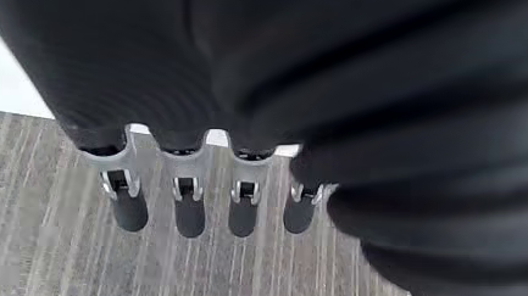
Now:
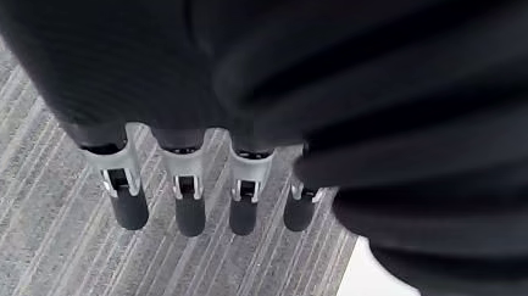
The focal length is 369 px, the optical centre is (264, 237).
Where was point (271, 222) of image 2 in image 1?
[319, 242]
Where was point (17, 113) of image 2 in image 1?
[65, 224]
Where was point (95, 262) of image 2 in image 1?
out of view
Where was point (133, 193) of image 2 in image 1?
on the gripper
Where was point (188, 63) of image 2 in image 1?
on the gripper
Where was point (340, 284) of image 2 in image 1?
hidden
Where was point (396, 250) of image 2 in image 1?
on the gripper
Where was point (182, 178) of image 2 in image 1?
on the gripper
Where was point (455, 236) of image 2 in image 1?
on the gripper
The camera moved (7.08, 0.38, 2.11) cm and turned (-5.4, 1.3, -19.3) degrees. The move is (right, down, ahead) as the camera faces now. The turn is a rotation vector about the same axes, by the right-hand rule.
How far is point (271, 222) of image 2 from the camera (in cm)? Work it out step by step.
Match in image 1: (319, 242)
Lens distortion: small
With the camera's turn undone = (319, 242) rotated by (5.4, -1.3, 19.3) degrees = (312, 224)
Shift in x = 312 - 271 = 41 px
Pixels from centre = 312 - 264 = 48 px
Depth = (focal length × move right - pixels from centre × move ahead) / shift = (369 × 7.08 - 48 × 2.11) / 41 = (2612.52 - 101.28) / 41 = 2511.24 / 41 = 61.2 cm
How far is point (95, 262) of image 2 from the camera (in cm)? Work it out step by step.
Match in image 1: out of view, so can't triangulate
Depth by eye ≈ 53.9 cm
